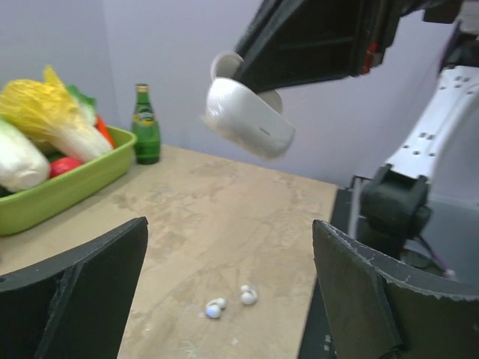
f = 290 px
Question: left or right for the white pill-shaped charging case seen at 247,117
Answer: Right.

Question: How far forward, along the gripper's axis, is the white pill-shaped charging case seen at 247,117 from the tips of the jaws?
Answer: 4.5 centimetres.

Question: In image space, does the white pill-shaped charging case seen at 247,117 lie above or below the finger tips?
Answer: Above.

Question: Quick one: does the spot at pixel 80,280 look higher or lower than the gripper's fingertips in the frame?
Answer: Lower.

